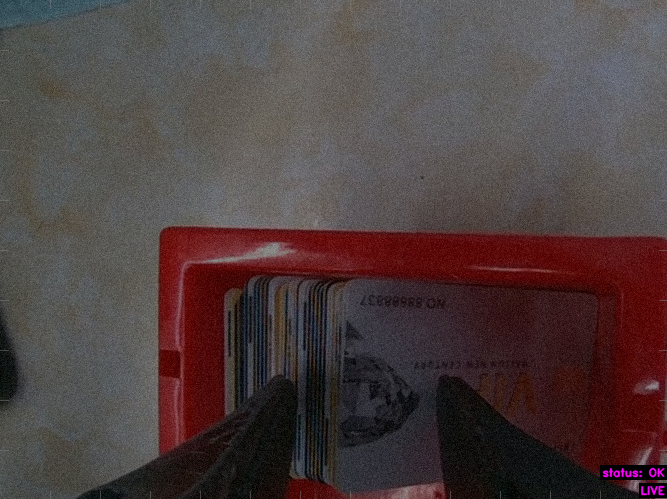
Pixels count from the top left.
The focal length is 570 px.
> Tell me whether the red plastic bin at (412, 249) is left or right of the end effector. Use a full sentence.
Compared with the jaws, the red plastic bin at (412, 249) is off to the right.
